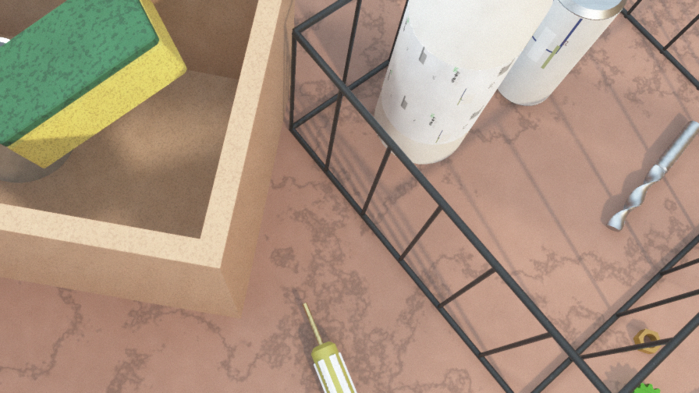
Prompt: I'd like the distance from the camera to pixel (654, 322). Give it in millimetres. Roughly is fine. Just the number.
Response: 495

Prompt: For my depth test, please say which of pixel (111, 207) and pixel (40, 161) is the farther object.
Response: pixel (111, 207)

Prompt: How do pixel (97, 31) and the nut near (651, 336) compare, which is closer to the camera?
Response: pixel (97, 31)

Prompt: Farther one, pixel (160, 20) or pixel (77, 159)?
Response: pixel (77, 159)

